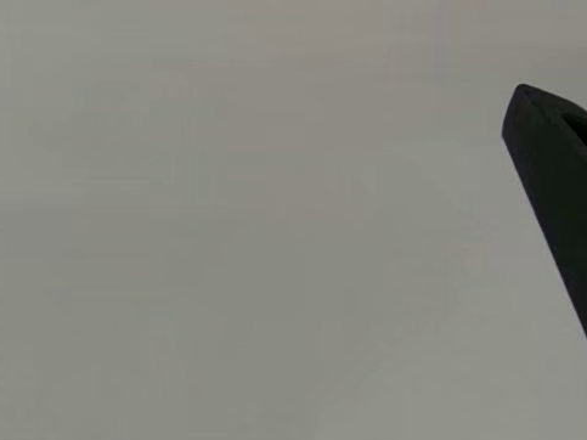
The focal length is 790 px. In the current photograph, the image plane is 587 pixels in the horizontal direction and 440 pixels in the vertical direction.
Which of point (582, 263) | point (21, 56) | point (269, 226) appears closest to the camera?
point (582, 263)

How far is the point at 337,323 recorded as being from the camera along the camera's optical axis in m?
0.220

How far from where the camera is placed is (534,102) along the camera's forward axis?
12.0 cm

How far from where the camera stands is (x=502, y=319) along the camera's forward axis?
0.231 meters

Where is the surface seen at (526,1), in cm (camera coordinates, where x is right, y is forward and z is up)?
(10.1, 35.9, 9.7)

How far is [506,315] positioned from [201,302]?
0.277ft

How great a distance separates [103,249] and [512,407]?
0.115 meters

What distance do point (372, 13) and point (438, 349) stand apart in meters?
0.167

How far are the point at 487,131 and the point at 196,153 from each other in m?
0.105

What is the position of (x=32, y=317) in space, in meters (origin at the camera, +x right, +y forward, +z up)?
(-0.070, 0.205, -0.026)

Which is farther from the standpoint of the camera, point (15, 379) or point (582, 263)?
point (15, 379)

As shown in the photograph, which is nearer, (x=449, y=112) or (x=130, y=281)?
(x=130, y=281)

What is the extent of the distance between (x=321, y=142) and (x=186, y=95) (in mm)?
52

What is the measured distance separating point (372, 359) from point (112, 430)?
2.76 inches

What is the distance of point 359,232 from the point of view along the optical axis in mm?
245

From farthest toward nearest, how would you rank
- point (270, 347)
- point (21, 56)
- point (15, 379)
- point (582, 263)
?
point (21, 56) > point (270, 347) > point (15, 379) > point (582, 263)

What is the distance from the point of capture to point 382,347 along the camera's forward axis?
0.714 feet

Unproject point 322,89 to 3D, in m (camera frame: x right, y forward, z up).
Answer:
(0.010, 0.294, 0.049)

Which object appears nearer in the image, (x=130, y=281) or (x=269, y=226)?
(x=130, y=281)

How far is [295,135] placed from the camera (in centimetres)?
27.2

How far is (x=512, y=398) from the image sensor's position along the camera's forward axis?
0.213 metres

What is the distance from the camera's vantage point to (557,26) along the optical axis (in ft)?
1.135

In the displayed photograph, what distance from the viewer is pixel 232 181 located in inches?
9.94
